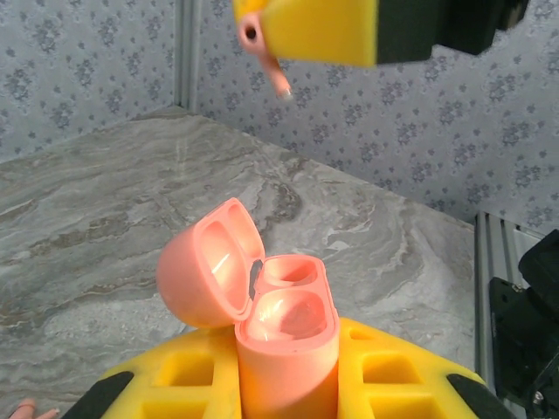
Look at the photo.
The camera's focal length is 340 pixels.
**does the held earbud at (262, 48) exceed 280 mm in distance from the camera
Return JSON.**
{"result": false}

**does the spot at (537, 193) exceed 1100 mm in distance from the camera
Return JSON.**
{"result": false}

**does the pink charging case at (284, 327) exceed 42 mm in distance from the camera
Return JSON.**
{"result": true}

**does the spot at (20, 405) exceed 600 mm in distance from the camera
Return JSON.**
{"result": false}

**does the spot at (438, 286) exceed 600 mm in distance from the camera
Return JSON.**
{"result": false}

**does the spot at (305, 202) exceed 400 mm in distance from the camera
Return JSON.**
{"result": true}

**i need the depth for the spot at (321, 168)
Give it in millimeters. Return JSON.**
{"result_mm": 704}

